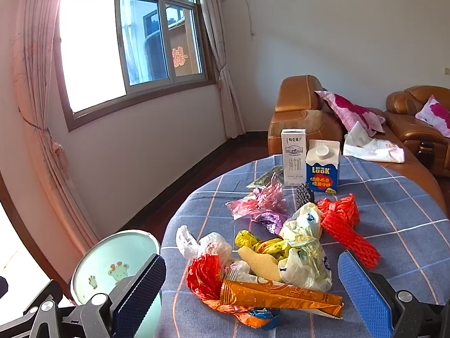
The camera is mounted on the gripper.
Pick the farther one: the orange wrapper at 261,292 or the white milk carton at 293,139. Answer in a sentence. My answer is the white milk carton.
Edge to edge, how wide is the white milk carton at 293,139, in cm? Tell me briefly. Roughly 5.1cm.
